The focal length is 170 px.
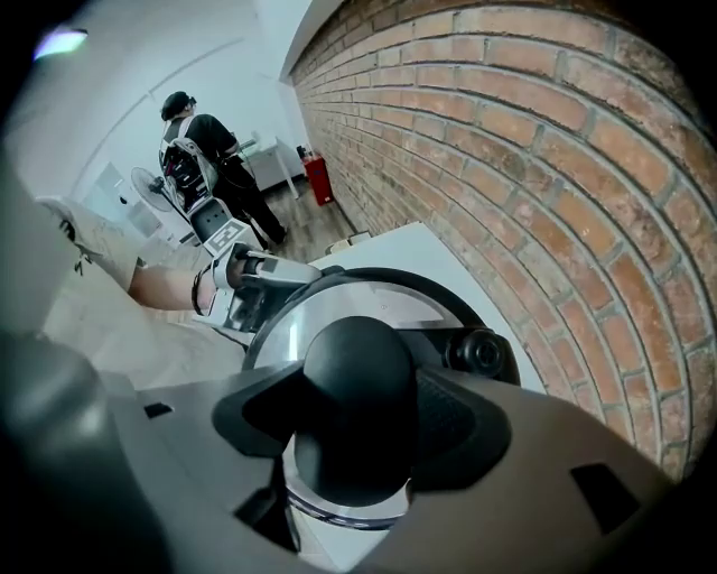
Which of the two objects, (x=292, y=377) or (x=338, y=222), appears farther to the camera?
(x=338, y=222)

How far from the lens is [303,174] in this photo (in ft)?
7.189

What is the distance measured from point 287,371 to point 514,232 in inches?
14.95

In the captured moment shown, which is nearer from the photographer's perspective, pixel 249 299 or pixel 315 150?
pixel 249 299

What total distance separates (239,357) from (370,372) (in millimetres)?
484

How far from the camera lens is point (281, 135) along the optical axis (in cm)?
166.7

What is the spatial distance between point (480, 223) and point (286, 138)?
2539 millimetres

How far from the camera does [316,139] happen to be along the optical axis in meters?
1.399

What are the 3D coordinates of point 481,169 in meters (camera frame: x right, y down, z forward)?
(0.228, -0.209, 0.243)

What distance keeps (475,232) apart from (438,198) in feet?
0.444

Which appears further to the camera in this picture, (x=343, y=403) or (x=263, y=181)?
(x=263, y=181)

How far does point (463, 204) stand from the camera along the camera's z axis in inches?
12.84

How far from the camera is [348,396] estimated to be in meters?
0.083

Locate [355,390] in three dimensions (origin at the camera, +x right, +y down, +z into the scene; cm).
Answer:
(-0.2, 6.0, 8.4)

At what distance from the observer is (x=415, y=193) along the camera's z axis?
474 millimetres

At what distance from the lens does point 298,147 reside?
1.463 metres

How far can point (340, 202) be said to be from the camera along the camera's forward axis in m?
1.558

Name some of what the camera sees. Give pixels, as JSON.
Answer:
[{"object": "black valve", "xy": [481, 352]}, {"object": "person", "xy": [213, 156]}, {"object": "lid", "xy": [335, 302]}]
